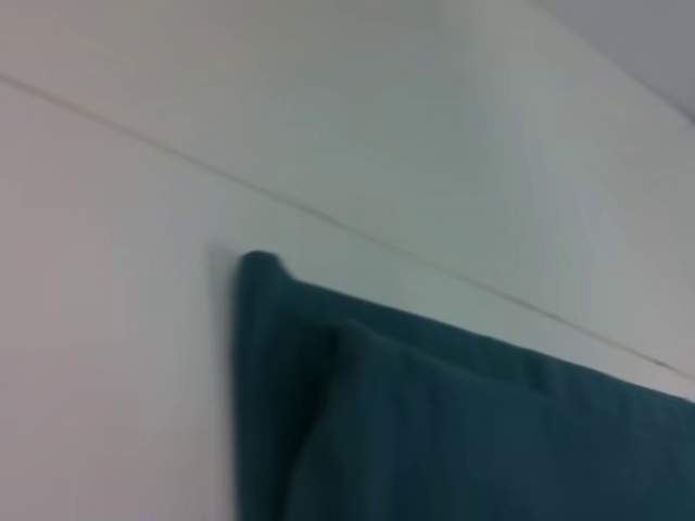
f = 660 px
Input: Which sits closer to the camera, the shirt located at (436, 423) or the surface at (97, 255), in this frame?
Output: surface at (97, 255)
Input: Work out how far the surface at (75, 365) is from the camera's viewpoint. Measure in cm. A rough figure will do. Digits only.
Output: 22
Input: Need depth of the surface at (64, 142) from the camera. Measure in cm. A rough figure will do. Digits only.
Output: 27
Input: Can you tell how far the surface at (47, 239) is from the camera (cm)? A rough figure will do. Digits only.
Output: 24
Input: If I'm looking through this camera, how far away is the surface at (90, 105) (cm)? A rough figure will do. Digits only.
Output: 29
